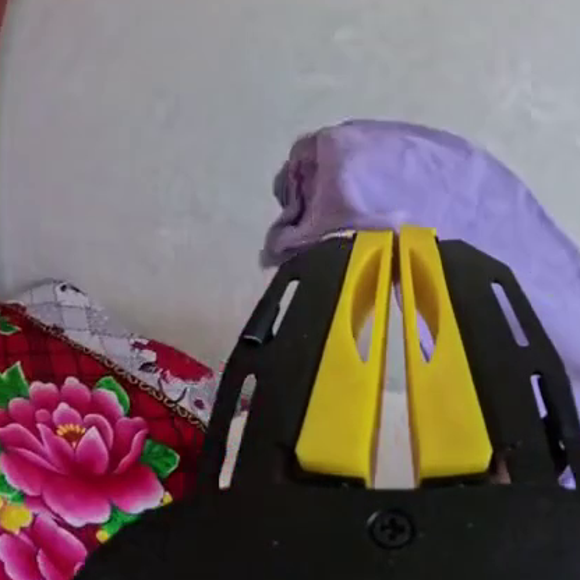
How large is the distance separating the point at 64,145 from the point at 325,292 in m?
1.047

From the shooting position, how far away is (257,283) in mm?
921

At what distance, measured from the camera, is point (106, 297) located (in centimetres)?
97.8

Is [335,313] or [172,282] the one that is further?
[172,282]

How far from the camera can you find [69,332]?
787 mm

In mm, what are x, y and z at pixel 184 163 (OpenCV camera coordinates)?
(-249, -274, 865)

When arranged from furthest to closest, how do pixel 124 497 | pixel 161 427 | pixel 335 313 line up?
pixel 161 427, pixel 124 497, pixel 335 313

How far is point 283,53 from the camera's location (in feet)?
2.536

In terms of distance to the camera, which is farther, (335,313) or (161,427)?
(161,427)

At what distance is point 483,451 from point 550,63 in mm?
1024

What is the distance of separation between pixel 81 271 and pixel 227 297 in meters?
0.395

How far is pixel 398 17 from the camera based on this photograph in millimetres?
718

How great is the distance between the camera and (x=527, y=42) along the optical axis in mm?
684

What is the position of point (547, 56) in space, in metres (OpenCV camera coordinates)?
(0.599, -0.557, 0.685)

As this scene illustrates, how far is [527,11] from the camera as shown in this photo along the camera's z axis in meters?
0.660

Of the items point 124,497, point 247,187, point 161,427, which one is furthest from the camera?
point 247,187

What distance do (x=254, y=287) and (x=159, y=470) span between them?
44.3 centimetres

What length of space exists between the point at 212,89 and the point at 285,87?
16.6 cm

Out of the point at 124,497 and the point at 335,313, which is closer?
the point at 335,313

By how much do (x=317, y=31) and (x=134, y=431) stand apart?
886 mm

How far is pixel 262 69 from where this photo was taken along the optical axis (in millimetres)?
787

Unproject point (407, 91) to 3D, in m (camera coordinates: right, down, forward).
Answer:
(0.247, -0.439, 0.765)

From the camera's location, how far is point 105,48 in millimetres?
814
